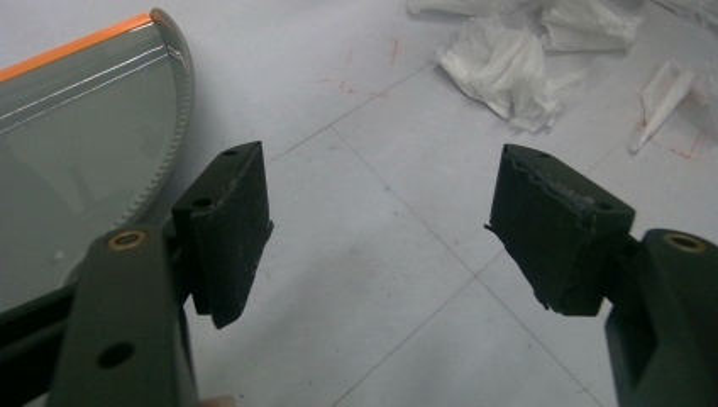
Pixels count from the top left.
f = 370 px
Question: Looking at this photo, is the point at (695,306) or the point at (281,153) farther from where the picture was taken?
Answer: point at (281,153)

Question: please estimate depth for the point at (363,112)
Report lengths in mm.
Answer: 176

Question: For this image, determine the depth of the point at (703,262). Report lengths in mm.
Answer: 62

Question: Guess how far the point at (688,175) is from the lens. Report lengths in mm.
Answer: 158

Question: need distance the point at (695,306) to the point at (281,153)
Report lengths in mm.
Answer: 144

